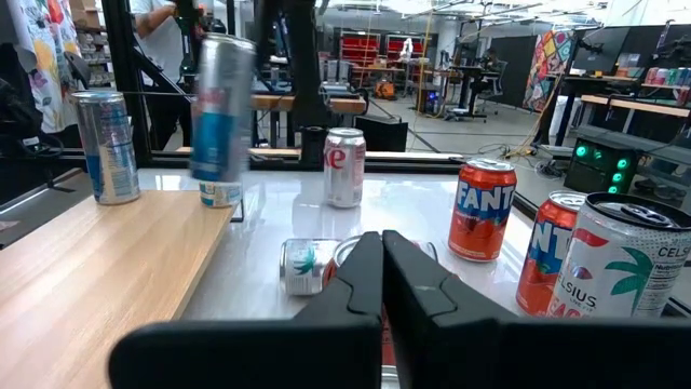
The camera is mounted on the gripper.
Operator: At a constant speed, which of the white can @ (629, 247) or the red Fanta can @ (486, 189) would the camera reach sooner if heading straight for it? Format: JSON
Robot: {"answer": "the white can"}
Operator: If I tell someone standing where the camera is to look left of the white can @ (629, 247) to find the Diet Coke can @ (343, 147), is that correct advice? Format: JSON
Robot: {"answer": "yes"}
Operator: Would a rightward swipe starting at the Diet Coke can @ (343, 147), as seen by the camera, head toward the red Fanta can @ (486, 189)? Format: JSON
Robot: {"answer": "yes"}
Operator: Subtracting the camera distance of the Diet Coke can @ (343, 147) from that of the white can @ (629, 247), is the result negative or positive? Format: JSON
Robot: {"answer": "negative"}
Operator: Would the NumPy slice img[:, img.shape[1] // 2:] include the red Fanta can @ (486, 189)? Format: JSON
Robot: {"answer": "yes"}
